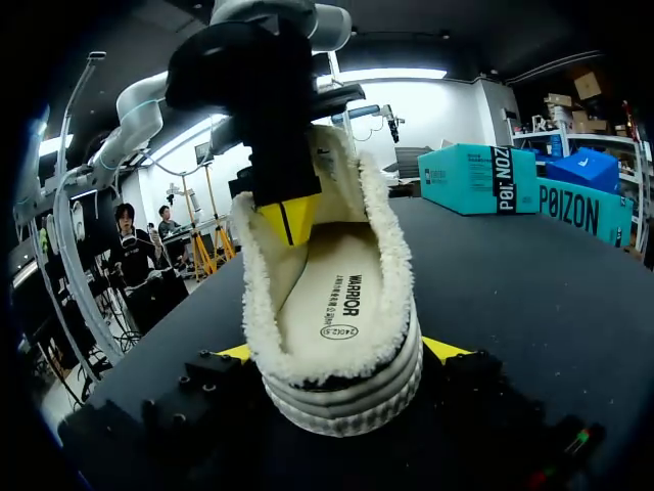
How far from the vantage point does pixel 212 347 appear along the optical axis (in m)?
0.131

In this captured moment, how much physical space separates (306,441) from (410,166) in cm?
334.6

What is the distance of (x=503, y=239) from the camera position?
233 millimetres

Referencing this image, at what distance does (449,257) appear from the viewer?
0.213 m

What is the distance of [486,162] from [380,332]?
17.12 inches

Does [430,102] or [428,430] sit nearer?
[428,430]

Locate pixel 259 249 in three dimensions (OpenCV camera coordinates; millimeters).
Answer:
(-46, -6, 115)

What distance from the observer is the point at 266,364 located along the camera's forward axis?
6.1 centimetres

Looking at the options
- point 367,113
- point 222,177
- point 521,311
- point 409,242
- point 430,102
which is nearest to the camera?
point 521,311

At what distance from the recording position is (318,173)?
0.473ft

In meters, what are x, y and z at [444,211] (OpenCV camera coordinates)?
(0.235, -0.112, 0.439)

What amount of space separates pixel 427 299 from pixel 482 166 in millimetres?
349

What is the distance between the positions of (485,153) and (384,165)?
10.439ft

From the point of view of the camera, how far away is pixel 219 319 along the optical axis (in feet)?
0.545

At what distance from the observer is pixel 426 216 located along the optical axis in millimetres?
409

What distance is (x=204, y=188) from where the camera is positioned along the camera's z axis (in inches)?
131.07

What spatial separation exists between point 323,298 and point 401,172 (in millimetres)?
3223

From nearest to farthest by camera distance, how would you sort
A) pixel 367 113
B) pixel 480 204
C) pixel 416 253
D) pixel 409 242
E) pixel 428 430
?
1. pixel 428 430
2. pixel 416 253
3. pixel 409 242
4. pixel 480 204
5. pixel 367 113

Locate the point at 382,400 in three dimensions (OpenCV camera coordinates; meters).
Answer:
(0.014, 0.048, 0.061)

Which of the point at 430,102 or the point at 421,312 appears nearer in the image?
the point at 421,312

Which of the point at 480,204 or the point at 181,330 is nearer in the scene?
the point at 181,330

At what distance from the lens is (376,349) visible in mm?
61

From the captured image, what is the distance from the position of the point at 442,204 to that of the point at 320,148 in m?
0.445
